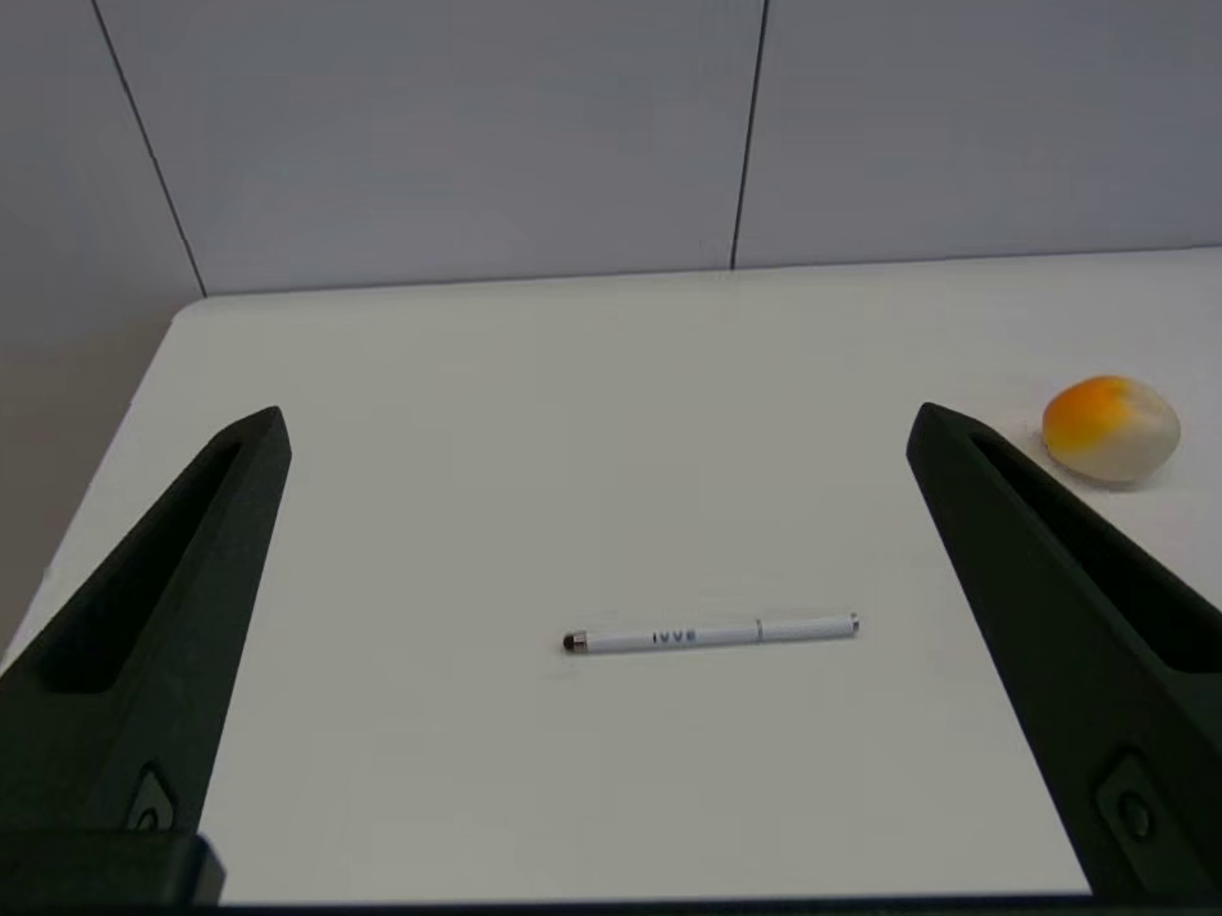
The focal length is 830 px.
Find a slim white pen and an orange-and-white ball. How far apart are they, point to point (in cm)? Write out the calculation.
Slim white pen: at (817, 629), depth ≈ 39.6 cm
Orange-and-white ball: at (1107, 418), depth ≈ 43.8 cm
Gap in the image plane ≈ 19.9 cm
Depth gap = 43.8 - 39.6 = 4.2 cm
Distance = sqrt(gap in the image plane^2 + depth gap^2) = sqrt(19.9^2 + 4.2^2) = 20.3 cm
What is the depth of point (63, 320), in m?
0.642
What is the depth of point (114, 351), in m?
0.663
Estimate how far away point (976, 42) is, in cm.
52.4
